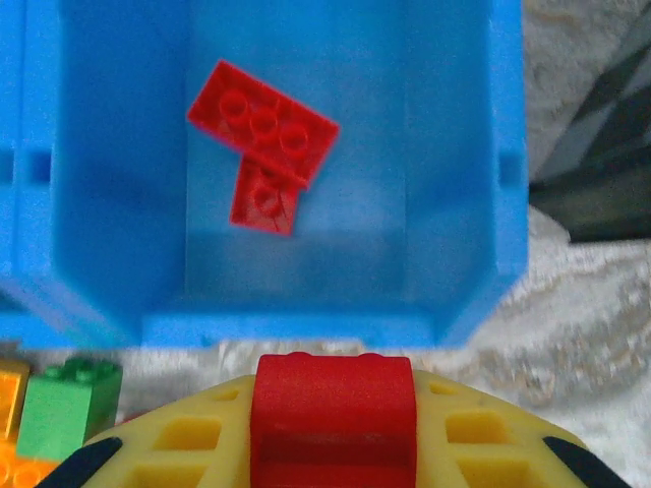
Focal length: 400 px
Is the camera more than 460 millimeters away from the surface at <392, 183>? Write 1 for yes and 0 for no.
0
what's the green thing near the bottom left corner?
it's a toy building block with studs on top.
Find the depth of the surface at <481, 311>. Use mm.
142 millimeters
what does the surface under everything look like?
it's a grey and whitish surface with a marbled, stone-like pattern.
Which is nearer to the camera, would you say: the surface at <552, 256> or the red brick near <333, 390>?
the red brick near <333, 390>
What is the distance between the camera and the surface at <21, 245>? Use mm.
117 millimeters
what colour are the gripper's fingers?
they're yellow, with some black parts.
